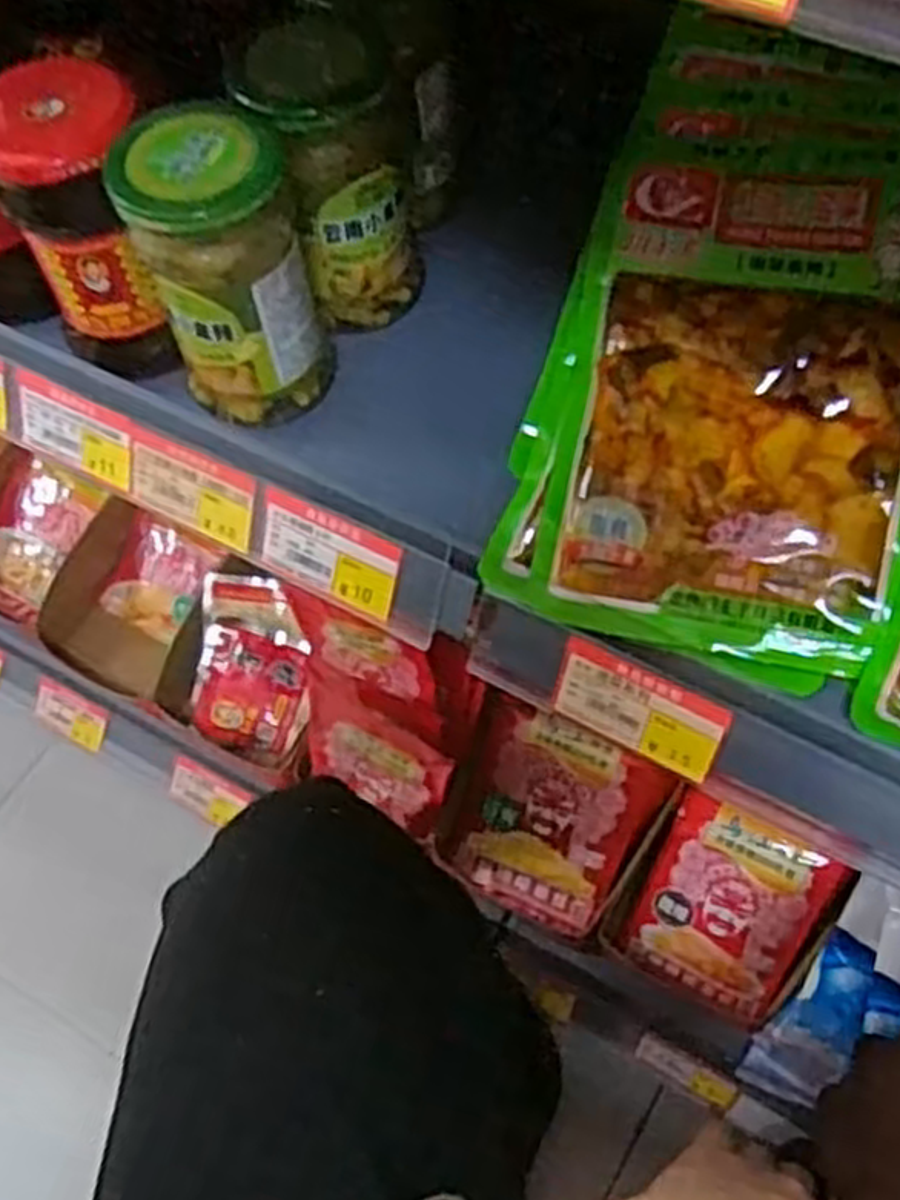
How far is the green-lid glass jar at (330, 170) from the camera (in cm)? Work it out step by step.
Edge pixels: (283, 19), (408, 312)
Real size ≈ 13.3 cm
Apparent size = √((408 - 283)² + (312 - 19)²) = 319 px
Focal length ≈ 1110 px
Depth = focal length · real size / apparent size = 1110 · 13.3 / 319 = 46.3 cm
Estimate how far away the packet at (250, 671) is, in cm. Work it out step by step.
Edge pixels: (265, 575), (244, 757)
Real size ≈ 13.3 cm
Apparent size = √((265 - 244)² + (757 - 575)²) = 183 px
Depth = focal length · real size / apparent size = 1110 · 13.3 / 183 = 80.7 cm
